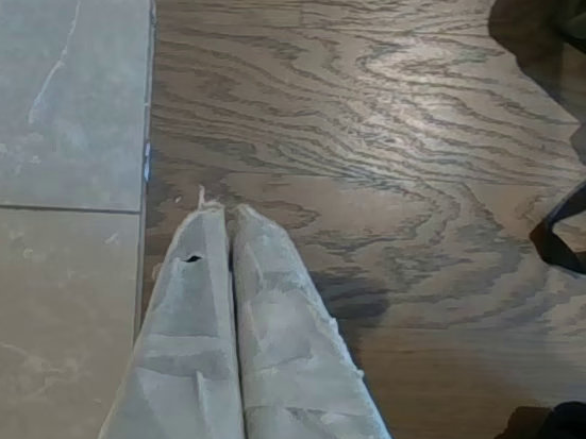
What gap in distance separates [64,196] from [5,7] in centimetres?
17.5

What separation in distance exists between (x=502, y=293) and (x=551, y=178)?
0.358ft

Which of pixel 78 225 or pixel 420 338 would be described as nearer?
pixel 78 225

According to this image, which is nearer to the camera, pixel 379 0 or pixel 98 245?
pixel 98 245

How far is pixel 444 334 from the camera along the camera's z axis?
62.5cm

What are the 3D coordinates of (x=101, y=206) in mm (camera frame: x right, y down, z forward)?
(-167, -11, 582)

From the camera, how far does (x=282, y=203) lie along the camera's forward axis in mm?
608

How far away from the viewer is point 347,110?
2.042ft

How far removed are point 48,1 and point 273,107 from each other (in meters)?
0.22

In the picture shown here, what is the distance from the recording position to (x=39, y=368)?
1.850 feet

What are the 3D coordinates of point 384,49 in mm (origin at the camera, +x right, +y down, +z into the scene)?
(76, -147, 630)

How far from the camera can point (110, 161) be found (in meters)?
0.59

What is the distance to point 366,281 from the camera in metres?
0.62

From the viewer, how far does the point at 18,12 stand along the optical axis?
582mm

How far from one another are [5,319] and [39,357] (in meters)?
0.04

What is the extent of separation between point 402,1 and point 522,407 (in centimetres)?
37.0

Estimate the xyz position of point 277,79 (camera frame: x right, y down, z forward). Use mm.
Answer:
(-16, -122, 614)

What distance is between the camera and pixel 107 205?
0.58 m

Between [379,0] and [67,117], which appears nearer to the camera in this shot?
[67,117]

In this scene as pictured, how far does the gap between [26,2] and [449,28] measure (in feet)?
1.22

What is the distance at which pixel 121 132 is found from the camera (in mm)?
590
